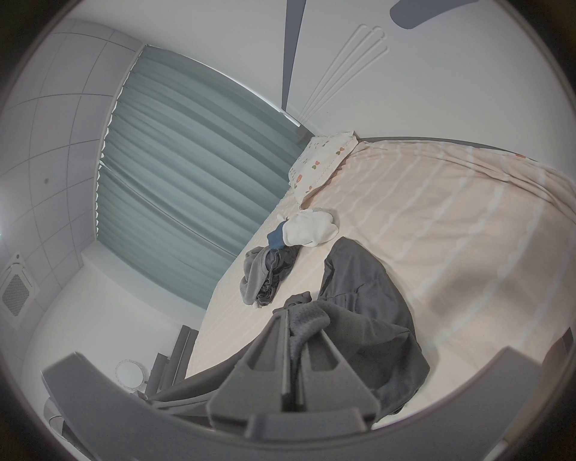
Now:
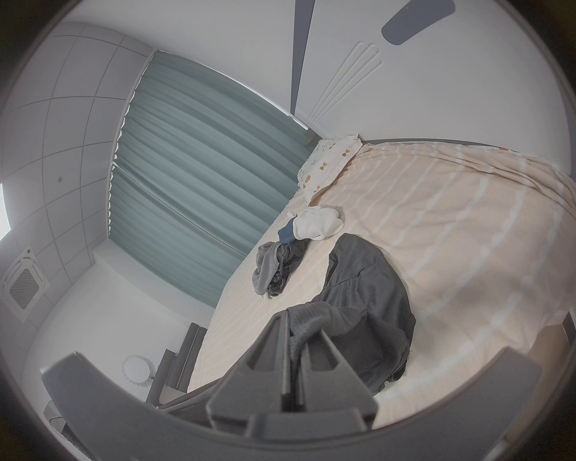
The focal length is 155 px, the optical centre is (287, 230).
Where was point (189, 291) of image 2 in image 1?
[180, 293]
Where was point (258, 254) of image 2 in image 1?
[245, 261]
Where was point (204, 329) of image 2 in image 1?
[196, 332]
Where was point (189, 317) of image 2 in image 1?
[180, 319]
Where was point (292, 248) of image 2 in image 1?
[282, 255]
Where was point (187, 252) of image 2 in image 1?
[176, 253]
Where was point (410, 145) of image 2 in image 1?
[412, 144]
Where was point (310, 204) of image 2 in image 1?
[301, 206]
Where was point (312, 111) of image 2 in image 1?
[305, 106]
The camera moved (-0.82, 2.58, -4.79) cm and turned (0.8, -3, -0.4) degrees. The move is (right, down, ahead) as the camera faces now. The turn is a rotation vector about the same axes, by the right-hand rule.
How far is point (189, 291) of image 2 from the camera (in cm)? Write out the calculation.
Same point in image 1: (180, 293)
Lens distortion: too large to triangulate
Depth ≈ 255.6 cm
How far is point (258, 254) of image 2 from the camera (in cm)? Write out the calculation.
Same point in image 1: (245, 261)
Lens distortion: small
Without the rotation = (245, 261) rotated by (-0.8, 3, 0.4) degrees = (253, 263)
Disparity in y = 263 - 254 = 9 px, too small to triangulate
Depth ≈ 63.0 cm
